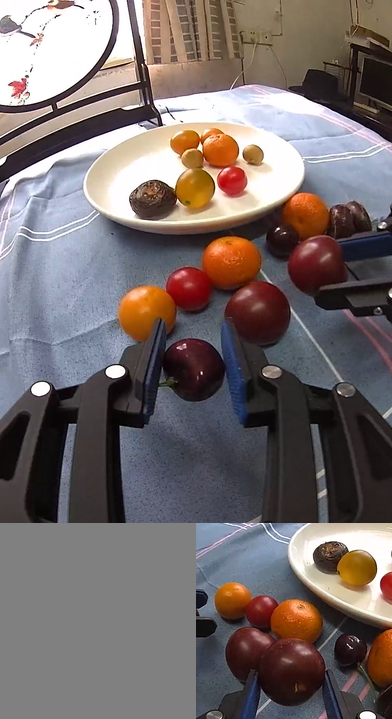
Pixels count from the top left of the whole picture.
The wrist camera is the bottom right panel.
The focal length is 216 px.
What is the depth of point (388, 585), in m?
0.191
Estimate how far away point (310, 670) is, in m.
0.108
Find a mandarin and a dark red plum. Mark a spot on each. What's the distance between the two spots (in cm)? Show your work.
Mandarin: at (297, 620), depth: about 16.6 cm
Dark red plum: at (291, 671), depth: about 10.6 cm
Gap in the image plane: about 2.6 cm
Depth gap = 16.6 - 10.6 = 6.0 cm
Straight-line distance = sqrt(gap in the image plane^2 + depth gap^2) = sqrt(2.6^2 + 6.0^2) = 6.5 cm
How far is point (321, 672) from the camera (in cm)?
11.3
